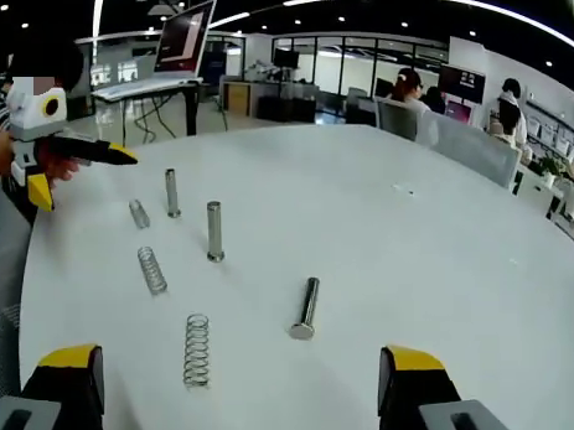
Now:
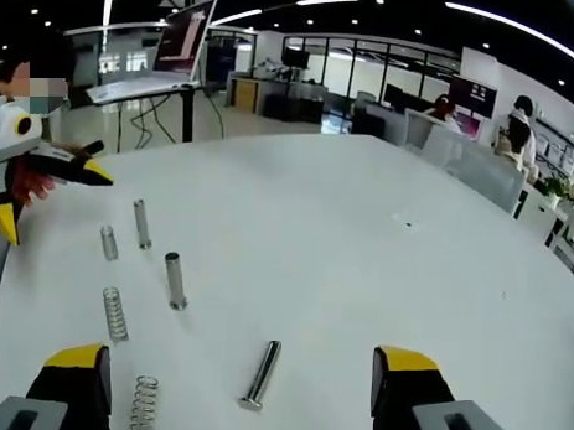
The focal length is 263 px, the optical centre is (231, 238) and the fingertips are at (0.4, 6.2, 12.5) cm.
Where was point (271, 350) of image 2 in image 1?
[311, 285]
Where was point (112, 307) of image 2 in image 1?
[148, 266]
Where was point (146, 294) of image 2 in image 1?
[181, 252]
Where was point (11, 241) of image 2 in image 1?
[44, 208]
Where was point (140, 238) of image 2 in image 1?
[170, 208]
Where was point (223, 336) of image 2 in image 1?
[262, 279]
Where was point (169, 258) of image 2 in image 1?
[211, 205]
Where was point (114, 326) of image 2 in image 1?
[153, 281]
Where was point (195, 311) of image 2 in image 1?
[231, 261]
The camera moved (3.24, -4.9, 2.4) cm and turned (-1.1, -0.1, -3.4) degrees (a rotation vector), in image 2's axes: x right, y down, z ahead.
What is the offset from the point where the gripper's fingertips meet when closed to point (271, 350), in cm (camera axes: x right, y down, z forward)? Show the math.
Same point in image 1: (311, 285)
Lens distortion: too large to triangulate
Depth ≈ 19.2 cm
Right of the camera ≈ 3.1 cm
Down from the camera ≈ 8.9 cm
Offset = (right, down, depth) - fingertips = (3.1, 8.9, 19.2) - (0.4, 6.2, 12.5) = (2.7, 2.7, 6.7) cm
If I closed now, would that point be between the fingertips? no
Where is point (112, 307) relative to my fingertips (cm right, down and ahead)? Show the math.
Same point in image 1: (148, 266)
Lens distortion: too large to triangulate
Depth ≈ 22.2 cm
Right of the camera ≈ -11.2 cm
Down from the camera ≈ 6.6 cm
Offset = (right, down, depth) - fingertips = (-11.2, 6.6, 22.2) - (0.4, 6.2, 12.5) = (-11.6, 0.4, 9.7) cm
If I closed now, would that point be between the fingertips? no
